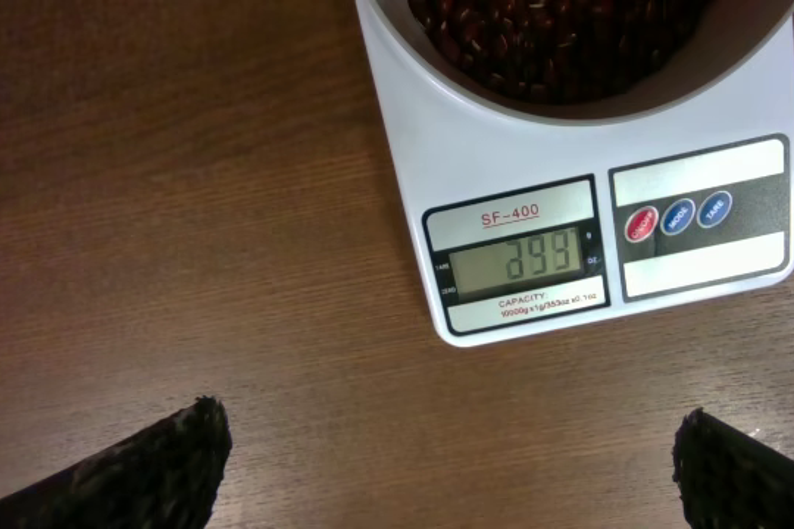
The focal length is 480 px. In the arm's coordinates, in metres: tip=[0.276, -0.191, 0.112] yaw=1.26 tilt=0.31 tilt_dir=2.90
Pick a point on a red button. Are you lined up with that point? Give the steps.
Red button: at (641, 225)
Going straight down, the gripper lands at: (464, 309)
Error right in the picture: about 0.069 m
Error up in the picture: about 0.036 m
Picture right, in the arm's axes = (cos(yaw), sin(yaw)) = (cos(1.26), sin(1.26)) = (0.306, 0.952)
Picture up, in the arm's axes = (-sin(yaw), cos(yaw)) = (-0.952, 0.306)
Move = error right * picture right + error up * picture up = 0.069 * (0.306, 0.952) + 0.036 * (-0.952, 0.306) = (-0.013, 0.077) m
New position = tip + move = (0.276, -0.191) + (-0.013, 0.077) = (0.263, -0.114) m
Length of the move = sqrt((-0.013)^2 + 0.077^2) = 0.078 m
Lined up (within 0.02 m)? 0.078 >= 0.02, so no
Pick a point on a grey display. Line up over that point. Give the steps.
Grey display: at (522, 257)
Going straight down, the gripper lands at: (464, 309)
Error right in the picture: about 0.022 m
Error up in the picture: about 0.022 m
Picture right, in the arm's axes = (cos(yaw), sin(yaw)) = (cos(1.26), sin(1.26)) = (0.306, 0.952)
Picture up, in the arm's axes = (-sin(yaw), cos(yaw)) = (-0.952, 0.306)
Move = error right * picture right + error up * picture up = 0.022 * (0.306, 0.952) + 0.022 * (-0.952, 0.306) = (-0.014, 0.028) m
New position = tip + move = (0.276, -0.191) + (-0.014, 0.028) = (0.262, -0.163) m
Length of the move = sqrt((-0.014)^2 + 0.028^2) = 0.031 m
Lined up to begin with (within 0.02 m)? 0.031 >= 0.02, so no
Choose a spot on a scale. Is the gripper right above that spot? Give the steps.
Scale: at (402, 162)
Going straight down, the gripper lands at: (464, 309)
Error right in the picture: about -0.024 m
Error up in the picture: about 0.059 m
Picture right, in the arm's axes = (cos(yaw), sin(yaw)) = (cos(1.26), sin(1.26)) = (0.306, 0.952)
Picture up, in the arm's axes = (-sin(yaw), cos(yaw)) = (-0.952, 0.306)
Move = error right * picture right + error up * picture up = -0.024 * (0.306, 0.952) + 0.059 * (-0.952, 0.306) = (-0.064, -0.005) m
New position = tip + move = (0.276, -0.191) + (-0.064, -0.005) = (0.212, -0.196) m
Length of the move = sqrt((-0.064)^2 + (-0.005)^2) = 0.064 m
Lined up (within 0.02 m)? 0.064 >= 0.02, so no
